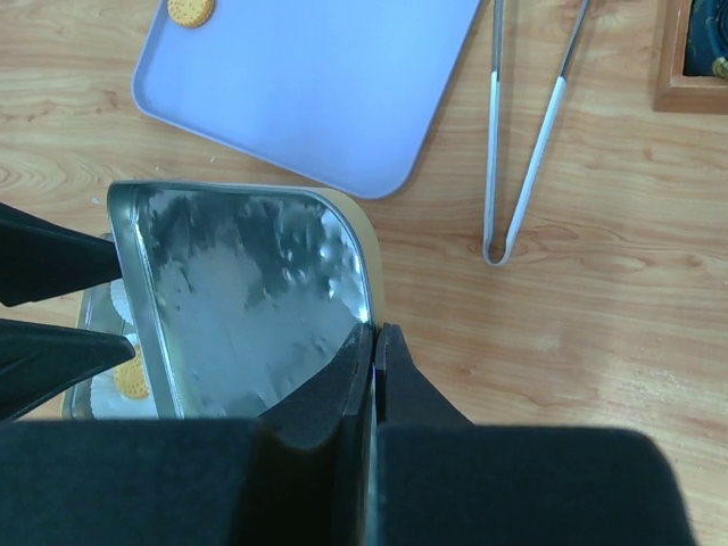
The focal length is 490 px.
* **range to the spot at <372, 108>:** 0.417m
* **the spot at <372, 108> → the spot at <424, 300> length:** 0.169m
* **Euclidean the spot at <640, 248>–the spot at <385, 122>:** 0.225m
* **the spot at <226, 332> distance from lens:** 0.205m
